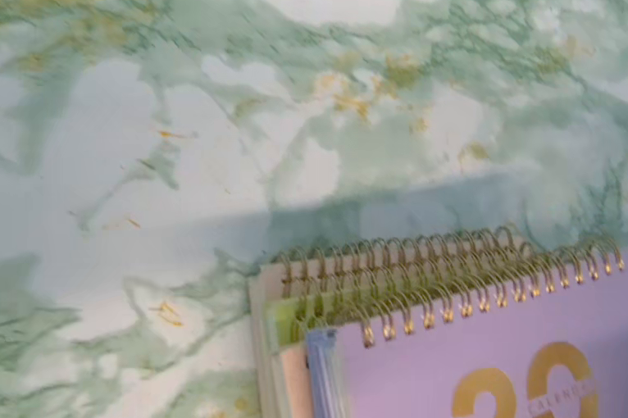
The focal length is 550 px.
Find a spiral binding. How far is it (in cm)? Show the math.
Pixel: (360, 291)
Opposite edges: (300, 303), (623, 258)
Size in pixels = √((623 - 300)² + (303 - 258)²) = 326 px
True size ≈ 14.0 cm
Depth = focal length · true size / size in pixels = 550 · 14.0 / 326 = 23.6 cm
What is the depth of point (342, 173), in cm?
27.3
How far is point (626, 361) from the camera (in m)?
0.227
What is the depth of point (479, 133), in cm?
31.2
